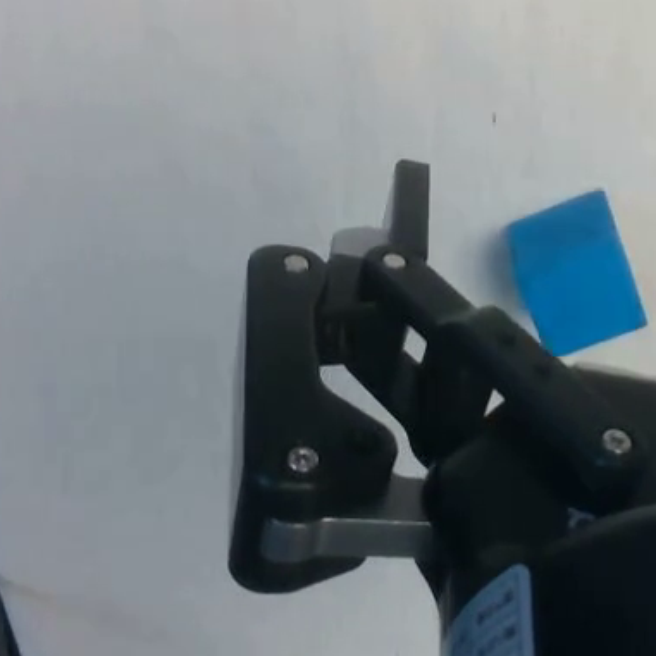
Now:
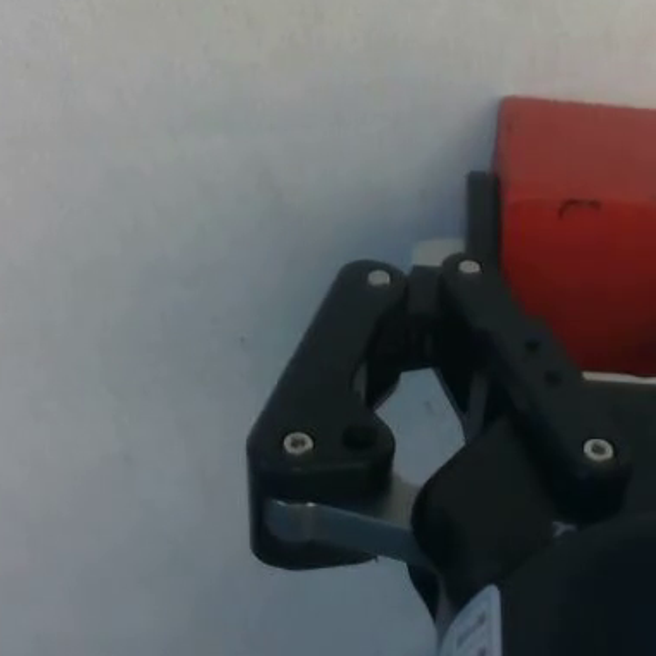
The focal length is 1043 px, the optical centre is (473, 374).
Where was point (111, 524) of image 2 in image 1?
[311, 37]
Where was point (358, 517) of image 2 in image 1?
moved
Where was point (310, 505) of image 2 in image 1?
moved
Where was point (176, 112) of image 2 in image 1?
out of view
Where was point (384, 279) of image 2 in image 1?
moved
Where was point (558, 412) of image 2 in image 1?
moved
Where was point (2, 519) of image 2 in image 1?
[229, 10]
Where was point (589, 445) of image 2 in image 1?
moved
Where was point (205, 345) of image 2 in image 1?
out of view
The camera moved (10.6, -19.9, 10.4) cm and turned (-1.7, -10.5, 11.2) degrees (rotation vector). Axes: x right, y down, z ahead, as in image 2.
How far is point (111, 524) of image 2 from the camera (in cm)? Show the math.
Match in image 1: (311, 37)
Lens distortion: small
With the camera's turn undone = (311, 37) rotated by (1.7, 10.5, -11.2) degrees = (437, 28)
Shift in y = 28 - 524 = -496 px
Pixels from centre = 28 - 374 = -346 px
Depth = (focal length * move down - pixels from centre * move ahead) / shift = (1043 * (-19.9) - (-346) * 10.4) / (-496) = (-20755.7 - (-3598.4)) / (-496) = -17157.3 / (-496) = 34.6 cm
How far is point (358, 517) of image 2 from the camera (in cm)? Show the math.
Match in image 1: it moved, so can't triangulate
Depth: about 15.4 cm
